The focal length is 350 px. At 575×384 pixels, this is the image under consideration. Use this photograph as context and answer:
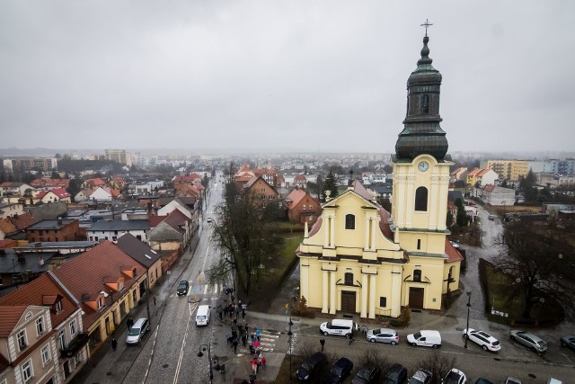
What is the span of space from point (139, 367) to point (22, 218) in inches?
2033

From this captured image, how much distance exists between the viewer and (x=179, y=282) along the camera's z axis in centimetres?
3969

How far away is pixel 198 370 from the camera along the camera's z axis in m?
23.7

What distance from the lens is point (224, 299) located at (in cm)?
3488

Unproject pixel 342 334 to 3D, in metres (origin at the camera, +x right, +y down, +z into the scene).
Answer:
(4.37, 11.30, 27.59)

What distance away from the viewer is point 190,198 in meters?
73.0

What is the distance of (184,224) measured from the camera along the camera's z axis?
53750 mm

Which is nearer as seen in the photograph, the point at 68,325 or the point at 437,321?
the point at 68,325

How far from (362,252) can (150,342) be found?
18609mm

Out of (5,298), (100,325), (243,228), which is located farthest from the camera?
(243,228)

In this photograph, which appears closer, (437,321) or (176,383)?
(176,383)

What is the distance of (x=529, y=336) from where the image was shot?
25516 millimetres

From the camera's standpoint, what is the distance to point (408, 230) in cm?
3083

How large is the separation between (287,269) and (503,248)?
3244 centimetres

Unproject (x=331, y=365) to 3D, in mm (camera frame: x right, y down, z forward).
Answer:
(2933, 11670, 23484)

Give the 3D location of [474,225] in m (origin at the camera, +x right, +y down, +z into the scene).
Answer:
(34.46, 6.11, 64.19)

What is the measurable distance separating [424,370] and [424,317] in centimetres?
885

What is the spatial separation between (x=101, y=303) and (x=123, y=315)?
14.2 feet

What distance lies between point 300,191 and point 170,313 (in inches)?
1757

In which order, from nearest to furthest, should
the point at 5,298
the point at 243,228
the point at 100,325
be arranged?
the point at 5,298 < the point at 100,325 < the point at 243,228

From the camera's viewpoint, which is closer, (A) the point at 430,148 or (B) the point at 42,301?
(B) the point at 42,301

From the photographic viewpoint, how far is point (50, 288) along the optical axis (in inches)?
980

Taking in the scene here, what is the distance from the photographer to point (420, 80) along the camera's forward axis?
94.0 feet
